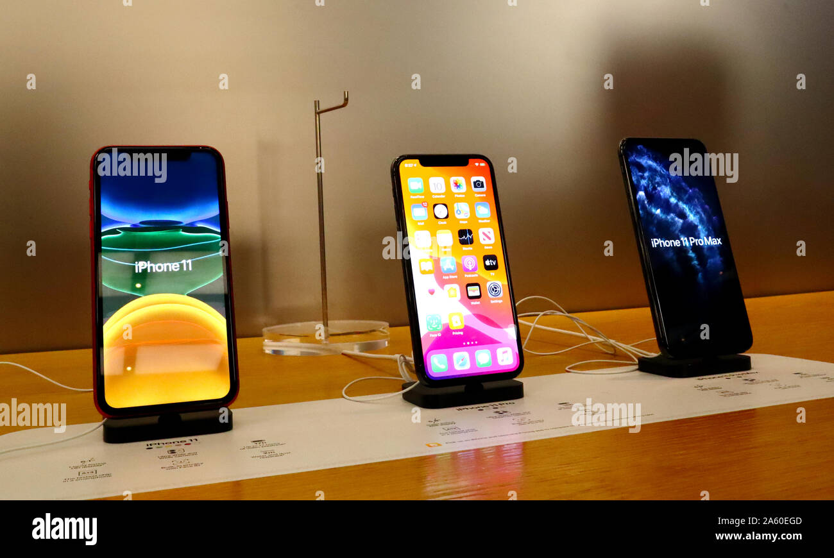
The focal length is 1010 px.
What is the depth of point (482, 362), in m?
0.574
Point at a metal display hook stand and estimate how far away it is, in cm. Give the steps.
Location: (323, 329)
Edge pixels: (317, 101), (325, 354)
Size in the image = √((325 − 317)² + (354 − 101)²) = 253 px
Physical size ≈ 19.2 cm
Distance = focal length × physical size / size in the image = 1010 × 19.2 / 253 = 76.6 cm
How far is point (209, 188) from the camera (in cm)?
54.4
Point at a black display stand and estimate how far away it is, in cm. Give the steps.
Location: (166, 425)
Edge pixels: (104, 432), (231, 421)
Size in the image = √((231 − 104)² + (432 − 421)²) = 127 px
Physical size ≈ 6.4 cm
Distance = focal length × physical size / size in the image = 1010 × 6.4 / 127 = 50.9 cm
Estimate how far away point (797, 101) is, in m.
1.026
